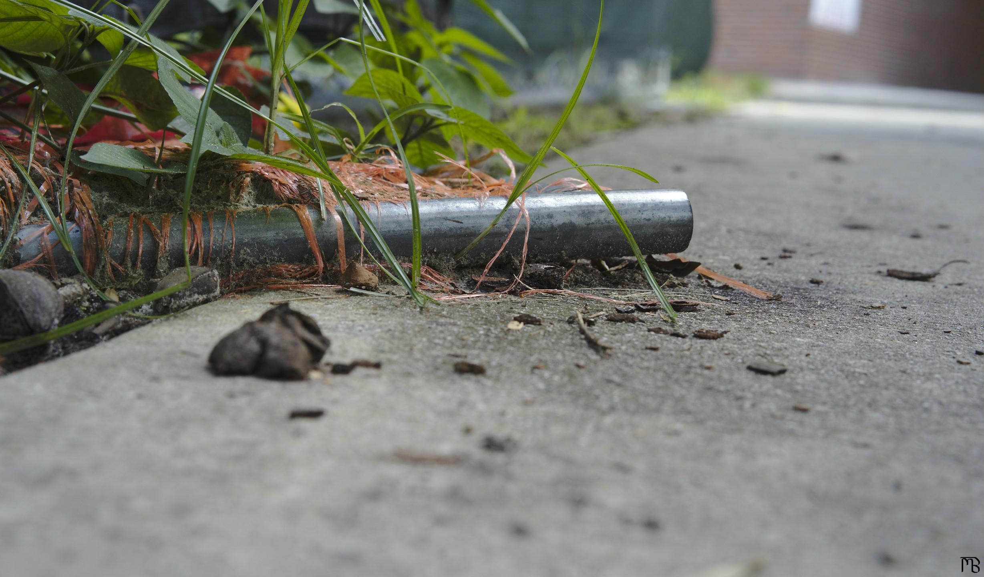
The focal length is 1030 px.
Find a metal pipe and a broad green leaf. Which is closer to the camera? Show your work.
Metal pipe: at (439, 231), depth: about 50.2 cm
Broad green leaf: at (127, 158), depth: about 45.0 cm
Comparison: 45.0 < 50.2
Answer: broad green leaf
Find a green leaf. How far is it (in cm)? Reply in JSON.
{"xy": [624, 231], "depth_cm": 44.1}
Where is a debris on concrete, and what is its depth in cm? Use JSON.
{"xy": [272, 347], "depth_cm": 37.5}
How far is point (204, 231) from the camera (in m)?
0.471
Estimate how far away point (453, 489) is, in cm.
32.0
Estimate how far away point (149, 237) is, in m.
0.465
